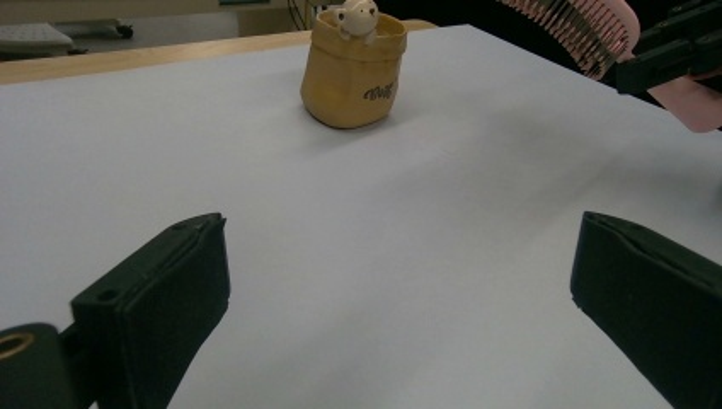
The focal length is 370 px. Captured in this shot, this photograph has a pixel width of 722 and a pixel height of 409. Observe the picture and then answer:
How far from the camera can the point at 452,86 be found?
16.76 inches

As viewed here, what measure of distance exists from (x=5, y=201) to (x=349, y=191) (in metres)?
0.198

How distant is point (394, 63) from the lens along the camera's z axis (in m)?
0.299

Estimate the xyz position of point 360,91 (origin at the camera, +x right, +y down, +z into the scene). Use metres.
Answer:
(-0.001, -0.090, 0.292)

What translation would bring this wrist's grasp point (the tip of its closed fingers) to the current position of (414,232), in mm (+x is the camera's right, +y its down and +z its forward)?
(24, 10, 124)

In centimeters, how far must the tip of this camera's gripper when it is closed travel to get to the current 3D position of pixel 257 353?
9.6

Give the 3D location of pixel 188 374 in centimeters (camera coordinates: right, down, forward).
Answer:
(-7.2, 7.1, 15.3)

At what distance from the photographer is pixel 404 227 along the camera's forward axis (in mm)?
240

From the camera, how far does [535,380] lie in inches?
6.88

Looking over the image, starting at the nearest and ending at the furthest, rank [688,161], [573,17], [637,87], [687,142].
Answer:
[573,17]
[637,87]
[688,161]
[687,142]

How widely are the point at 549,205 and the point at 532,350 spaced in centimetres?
13.3

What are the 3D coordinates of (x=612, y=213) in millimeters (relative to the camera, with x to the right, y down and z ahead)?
(196, 7, 287)

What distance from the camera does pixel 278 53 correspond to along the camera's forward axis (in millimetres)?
421

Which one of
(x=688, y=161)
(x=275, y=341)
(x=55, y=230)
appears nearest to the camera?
(x=275, y=341)

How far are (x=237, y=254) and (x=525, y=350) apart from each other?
15.9 centimetres

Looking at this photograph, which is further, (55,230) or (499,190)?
(499,190)

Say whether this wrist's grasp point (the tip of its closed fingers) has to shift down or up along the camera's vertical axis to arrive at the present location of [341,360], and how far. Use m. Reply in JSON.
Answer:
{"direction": "down", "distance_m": 0.063}

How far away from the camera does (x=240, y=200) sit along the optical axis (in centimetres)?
23.5

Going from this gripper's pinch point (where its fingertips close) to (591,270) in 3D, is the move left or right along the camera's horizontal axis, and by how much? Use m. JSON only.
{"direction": "right", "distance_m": 0.043}

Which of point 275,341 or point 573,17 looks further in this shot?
point 573,17

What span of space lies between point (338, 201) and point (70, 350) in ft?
0.641

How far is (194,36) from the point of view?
1.890 metres

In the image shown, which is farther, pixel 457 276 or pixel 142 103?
pixel 142 103

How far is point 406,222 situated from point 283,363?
0.389 feet

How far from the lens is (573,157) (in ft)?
1.128

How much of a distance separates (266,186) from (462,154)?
16.9 centimetres

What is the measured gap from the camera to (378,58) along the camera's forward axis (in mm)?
283
